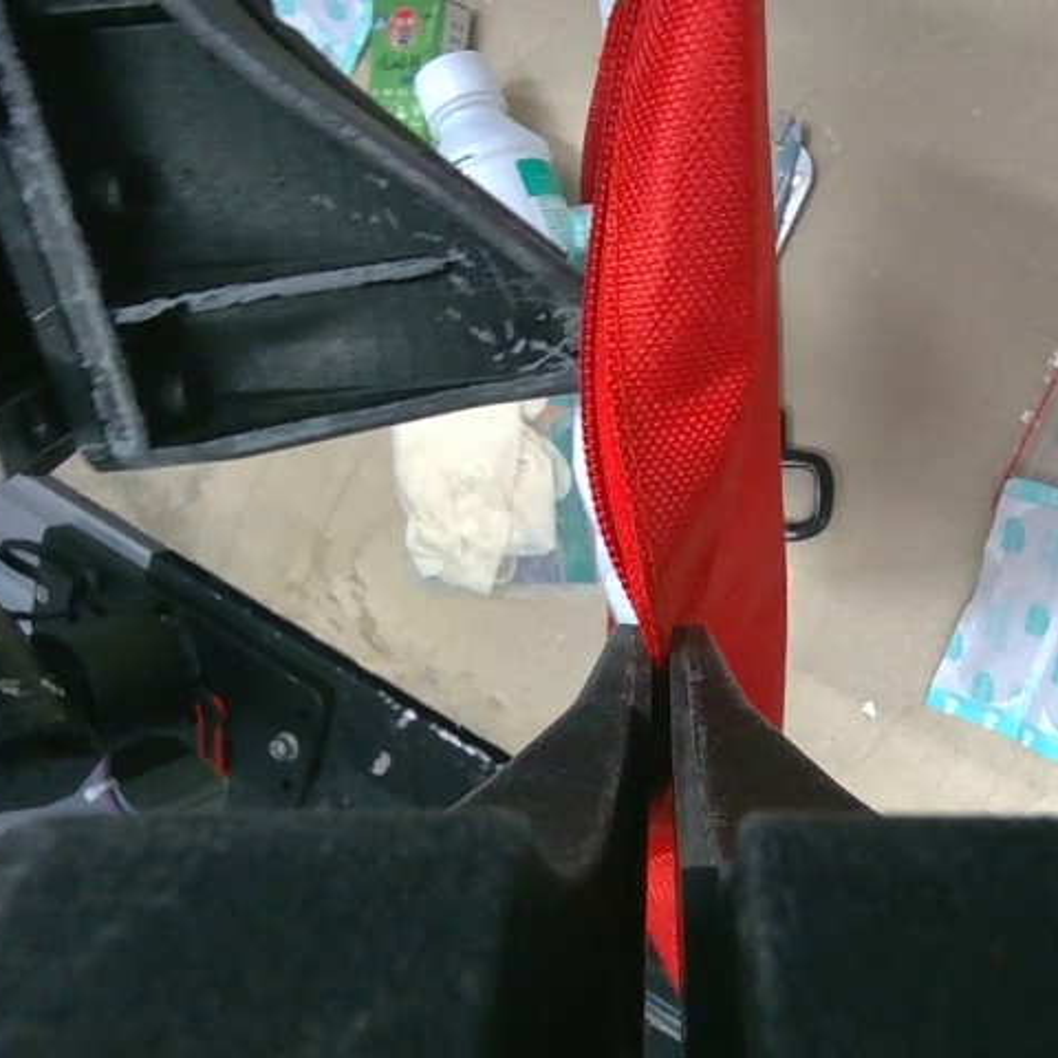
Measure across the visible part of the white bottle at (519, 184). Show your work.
Physical size ≈ 8.1 cm
Opposite edges: (431, 63), (568, 250)
Size in the image = √((568 - 431)² + (250 - 63)²) = 232 px
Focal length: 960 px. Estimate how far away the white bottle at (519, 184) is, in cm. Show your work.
Distance from the camera = focal length × physical size / size in the image = 960 × 8.1 / 232 = 33.5 cm
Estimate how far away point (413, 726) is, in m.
0.434
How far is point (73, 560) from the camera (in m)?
0.495
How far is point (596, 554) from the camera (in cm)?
38.2
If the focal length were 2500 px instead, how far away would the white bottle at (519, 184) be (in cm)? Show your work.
Distance from the camera = focal length × physical size / size in the image = 2500 × 8.1 / 232 = 87.3 cm
